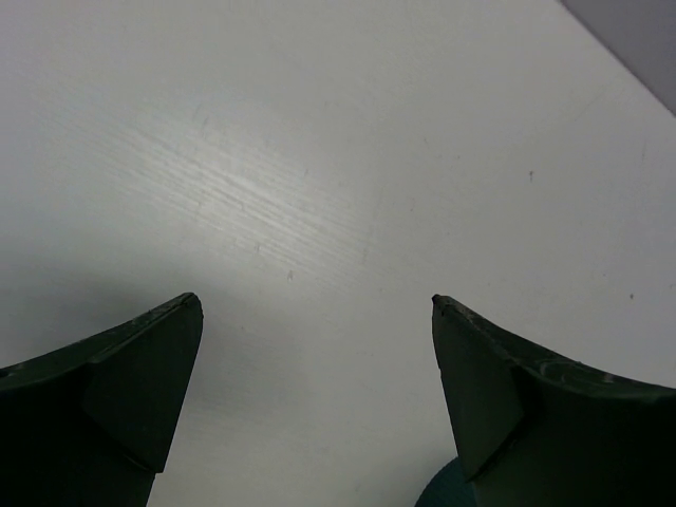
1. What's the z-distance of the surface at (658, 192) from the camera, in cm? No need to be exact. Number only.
48
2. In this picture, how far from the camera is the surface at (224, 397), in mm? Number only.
302
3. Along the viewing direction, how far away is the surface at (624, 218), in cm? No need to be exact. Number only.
46
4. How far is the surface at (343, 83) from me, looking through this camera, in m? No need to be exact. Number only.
0.32
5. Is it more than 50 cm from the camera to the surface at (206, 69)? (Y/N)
N.
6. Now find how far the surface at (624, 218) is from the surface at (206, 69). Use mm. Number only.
457
